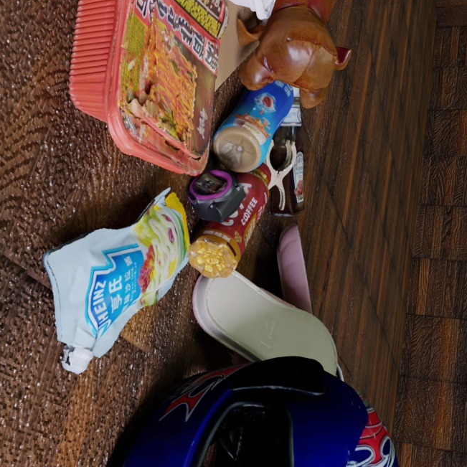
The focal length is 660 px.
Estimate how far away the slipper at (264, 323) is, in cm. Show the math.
Edge pixels: (193, 287), (336, 369)
True size parallel to the image plane ≈ 20.7 cm
Size in pixels = √((336 − 193)² + (369 − 287)²) = 165 px
Distance = focal length × true size ÷ size in pixels = 660 × 20.7 ÷ 165 = 82.8 cm
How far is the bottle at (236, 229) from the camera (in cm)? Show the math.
Edge pixels: (262, 164), (205, 276)
True size parallel to the image plane ≈ 14.8 cm
Size in pixels = √((262 − 205)² + (276 − 164)²) = 126 px
Distance = focal length × true size ÷ size in pixels = 660 × 14.8 ÷ 126 = 77.5 cm
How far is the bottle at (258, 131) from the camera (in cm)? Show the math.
Edge pixels: (277, 80), (231, 170)
True size parallel to the image plane ≈ 12.9 cm
Size in pixels = √((277 − 231)² + (170 − 80)²) = 101 px
Distance = focal length × true size ÷ size in pixels = 660 × 12.9 ÷ 101 = 84.3 cm
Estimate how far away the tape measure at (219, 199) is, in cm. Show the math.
Edge pixels: (187, 195), (245, 195)
True size parallel to the image plane ≈ 6.2 cm
Size in pixels = 245 − 187 = 58 px
Distance = focal length × true size ÷ size in pixels = 660 × 6.2 ÷ 58 = 70.6 cm
